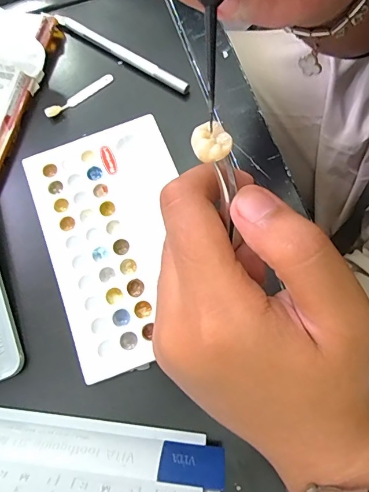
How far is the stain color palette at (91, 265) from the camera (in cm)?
23.4
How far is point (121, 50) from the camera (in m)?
0.278
